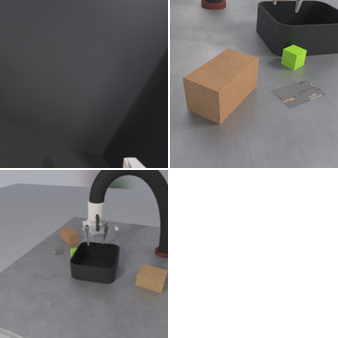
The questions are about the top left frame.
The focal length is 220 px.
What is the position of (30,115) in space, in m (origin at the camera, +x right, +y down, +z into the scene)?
(-0.044, 0.025, 0.176)

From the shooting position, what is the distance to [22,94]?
17.0 cm

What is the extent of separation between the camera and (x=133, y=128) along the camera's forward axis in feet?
0.61

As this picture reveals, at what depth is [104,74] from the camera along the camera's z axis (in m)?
0.17

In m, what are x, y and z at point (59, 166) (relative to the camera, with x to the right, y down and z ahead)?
(-0.018, 0.059, 0.156)

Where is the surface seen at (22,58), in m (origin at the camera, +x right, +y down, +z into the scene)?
(-0.046, -0.019, 0.162)

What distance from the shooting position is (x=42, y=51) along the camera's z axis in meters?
0.16

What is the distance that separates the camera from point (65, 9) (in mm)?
154

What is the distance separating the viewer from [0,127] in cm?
16.4

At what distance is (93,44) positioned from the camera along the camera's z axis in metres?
0.16

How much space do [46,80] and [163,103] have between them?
91 mm

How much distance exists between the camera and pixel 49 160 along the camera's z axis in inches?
6.17

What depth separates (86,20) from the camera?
0.16m
